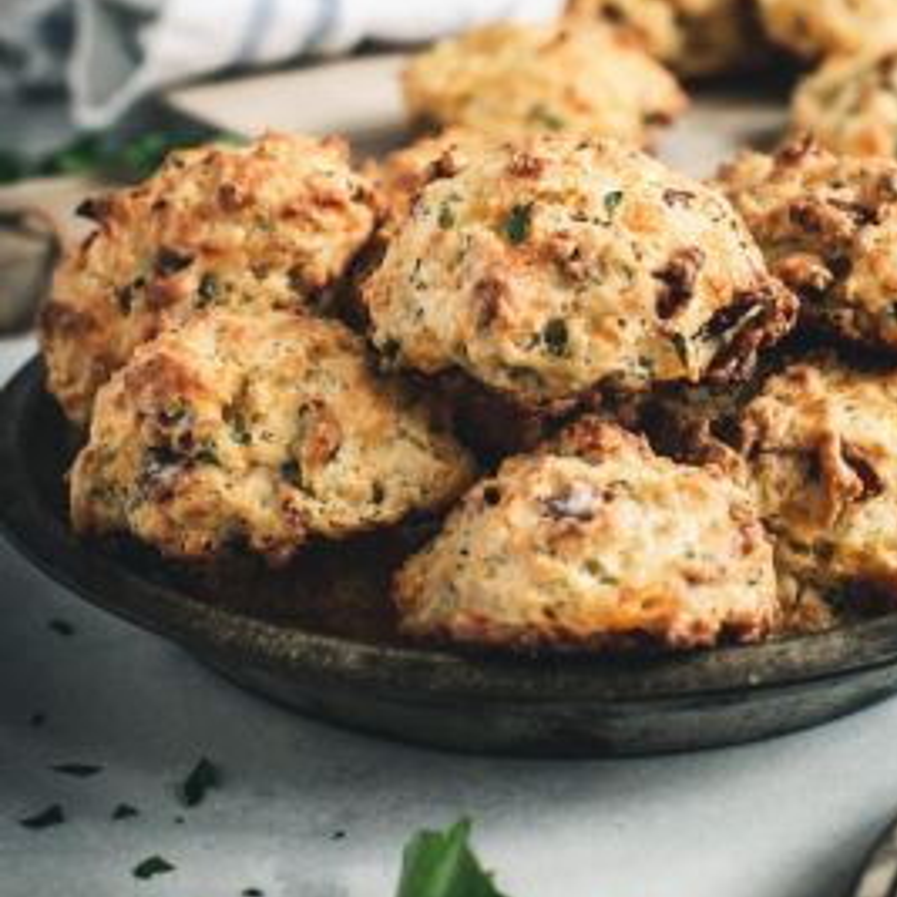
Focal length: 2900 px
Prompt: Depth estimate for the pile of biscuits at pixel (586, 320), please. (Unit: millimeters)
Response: 498 mm.

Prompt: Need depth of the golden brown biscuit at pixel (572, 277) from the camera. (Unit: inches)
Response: 19.7 in.

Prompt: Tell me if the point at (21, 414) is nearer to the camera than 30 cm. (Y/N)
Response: N.

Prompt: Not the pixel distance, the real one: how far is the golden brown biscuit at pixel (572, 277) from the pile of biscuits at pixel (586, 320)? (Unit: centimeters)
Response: 0.8 cm.

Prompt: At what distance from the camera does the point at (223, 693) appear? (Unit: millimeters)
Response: 547 mm.

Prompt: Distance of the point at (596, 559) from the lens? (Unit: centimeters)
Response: 47.6 cm.

